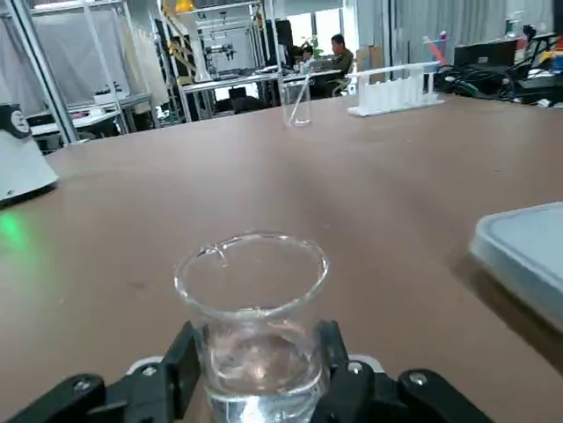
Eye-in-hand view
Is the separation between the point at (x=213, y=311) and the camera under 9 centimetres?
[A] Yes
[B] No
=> [B] No
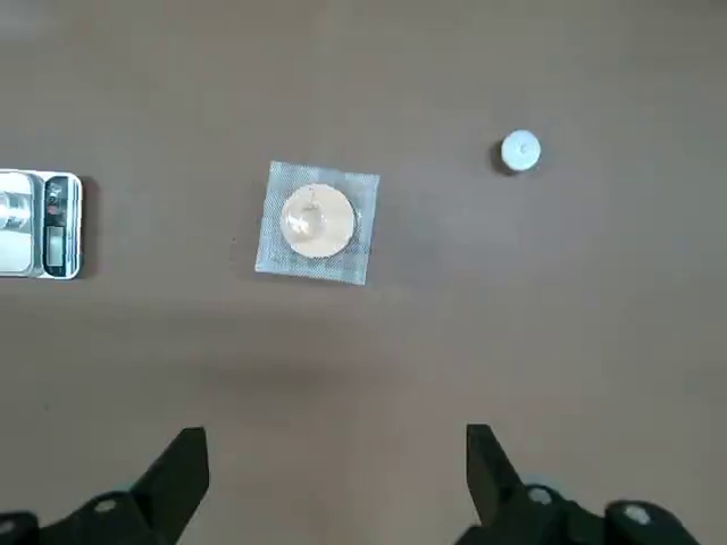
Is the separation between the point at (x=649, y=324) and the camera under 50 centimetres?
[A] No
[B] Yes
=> [A] No
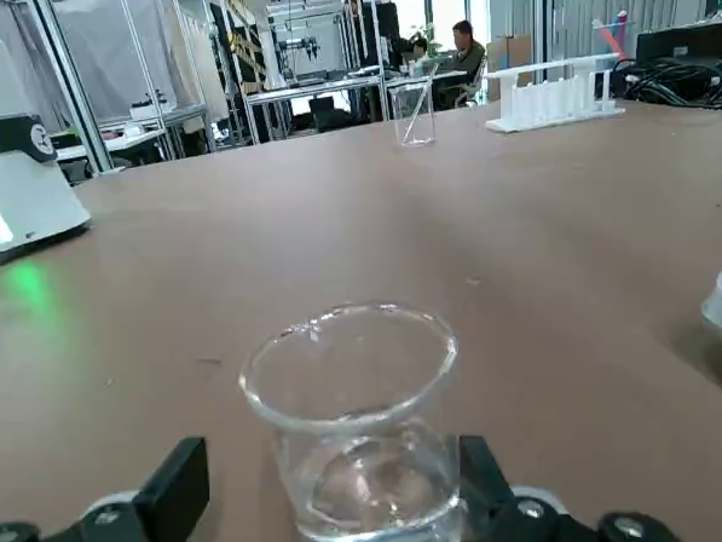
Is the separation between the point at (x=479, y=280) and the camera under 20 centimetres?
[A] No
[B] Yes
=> [A] No
